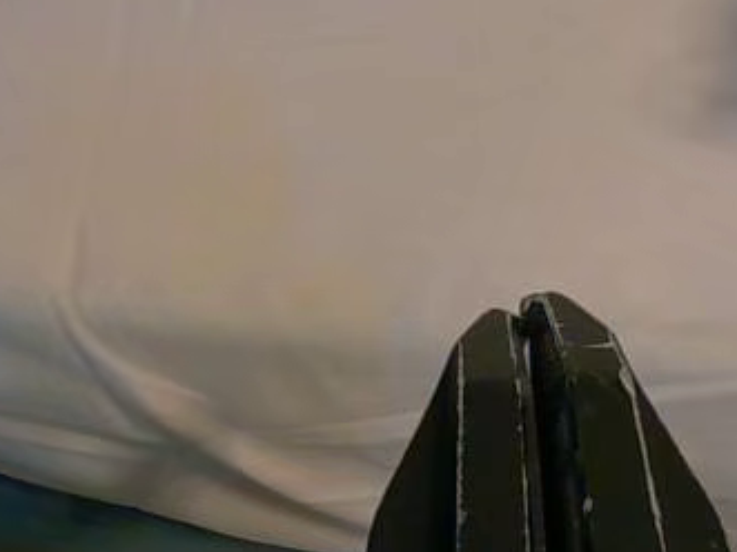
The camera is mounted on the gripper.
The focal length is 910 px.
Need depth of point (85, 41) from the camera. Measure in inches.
11.8 inches

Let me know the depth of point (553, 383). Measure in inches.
3.3 inches

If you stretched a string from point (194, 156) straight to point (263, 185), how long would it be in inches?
1.0 inches

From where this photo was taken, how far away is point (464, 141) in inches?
10.3 inches

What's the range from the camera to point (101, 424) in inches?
10.8 inches

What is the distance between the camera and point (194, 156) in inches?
10.8 inches

